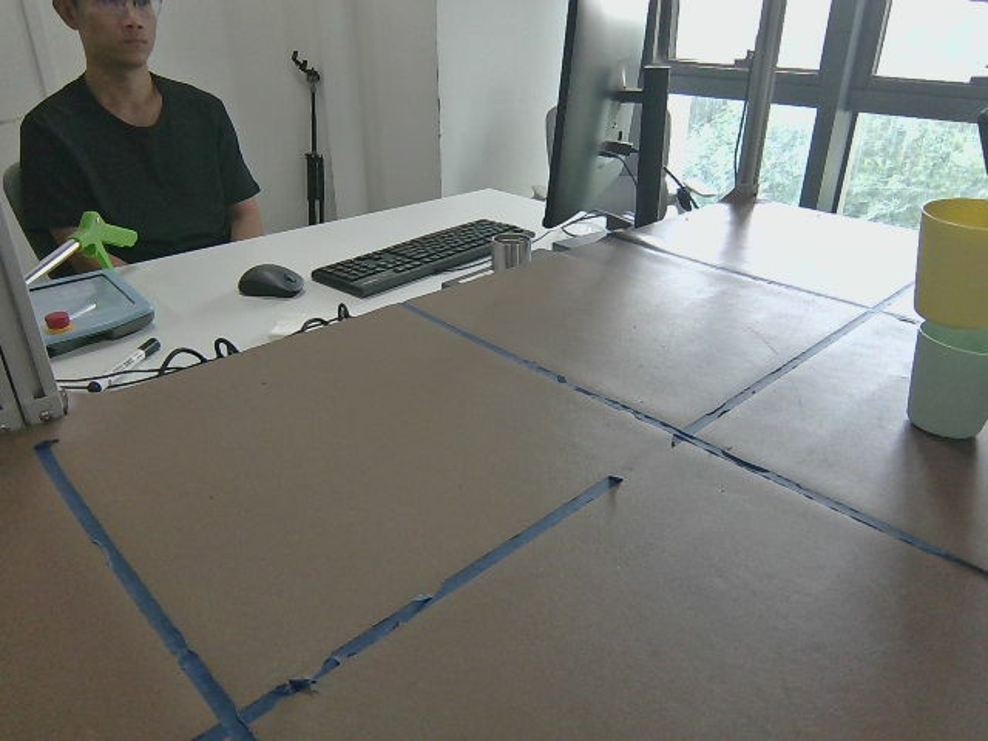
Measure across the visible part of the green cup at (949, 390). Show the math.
Physical size ≈ 8.8 cm
Edge pixels: (944, 435), (958, 329)
Apparent size = √((958 − 944)² + (435 − 329)²) = 107 px
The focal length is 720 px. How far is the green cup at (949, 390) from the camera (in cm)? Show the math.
Distance = focal length × physical size ÷ apparent size = 720 × 8.8 ÷ 107 = 59.2 cm
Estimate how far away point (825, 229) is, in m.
1.153
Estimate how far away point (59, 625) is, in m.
0.416
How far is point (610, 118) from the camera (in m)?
1.138
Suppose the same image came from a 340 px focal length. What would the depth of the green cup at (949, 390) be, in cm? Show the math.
Distance = focal length × physical size ÷ apparent size = 340 × 8.8 ÷ 107 = 28.0 cm
